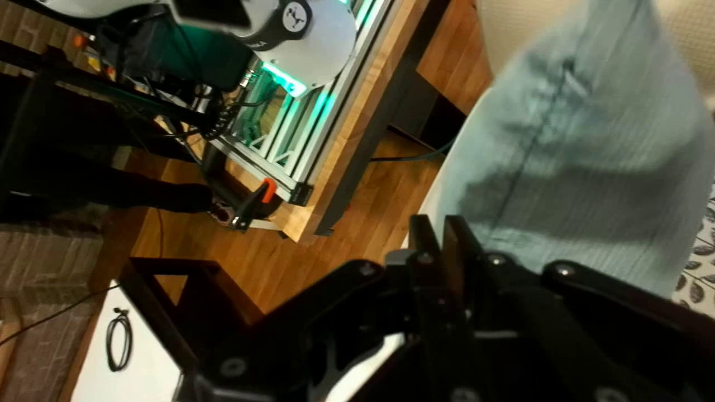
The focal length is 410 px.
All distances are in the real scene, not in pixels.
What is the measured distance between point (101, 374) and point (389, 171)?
1353 mm

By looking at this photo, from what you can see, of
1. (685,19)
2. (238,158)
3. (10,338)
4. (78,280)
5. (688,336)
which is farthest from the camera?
(78,280)

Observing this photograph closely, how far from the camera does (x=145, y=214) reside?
2434 millimetres

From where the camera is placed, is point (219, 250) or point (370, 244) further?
point (219, 250)

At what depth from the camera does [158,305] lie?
1455mm

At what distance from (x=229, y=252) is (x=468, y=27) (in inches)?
54.33

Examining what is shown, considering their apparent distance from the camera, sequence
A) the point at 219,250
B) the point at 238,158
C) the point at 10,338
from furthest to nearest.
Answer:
the point at 10,338
the point at 219,250
the point at 238,158

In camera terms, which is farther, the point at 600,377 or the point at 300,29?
the point at 300,29

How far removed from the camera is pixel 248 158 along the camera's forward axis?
0.746m

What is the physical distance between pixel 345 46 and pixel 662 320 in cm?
57.7

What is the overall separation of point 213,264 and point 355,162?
147.8 centimetres

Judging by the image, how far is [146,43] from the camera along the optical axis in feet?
2.228

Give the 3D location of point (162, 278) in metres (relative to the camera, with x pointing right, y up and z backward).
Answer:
(-0.903, -0.345, -1.868)

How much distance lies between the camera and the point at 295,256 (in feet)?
5.378

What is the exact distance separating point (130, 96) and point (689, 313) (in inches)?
31.42

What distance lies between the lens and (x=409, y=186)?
4.516ft

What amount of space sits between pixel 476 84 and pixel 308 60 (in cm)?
83.8

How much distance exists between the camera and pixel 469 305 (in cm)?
13.3

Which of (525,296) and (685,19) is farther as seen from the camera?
(685,19)

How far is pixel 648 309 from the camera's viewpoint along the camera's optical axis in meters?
0.102

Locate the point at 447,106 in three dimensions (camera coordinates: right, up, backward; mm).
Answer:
(185, 206, -874)

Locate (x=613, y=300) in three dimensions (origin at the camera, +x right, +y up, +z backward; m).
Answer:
(0.065, -0.025, -0.106)

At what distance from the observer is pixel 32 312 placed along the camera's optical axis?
2.413 meters
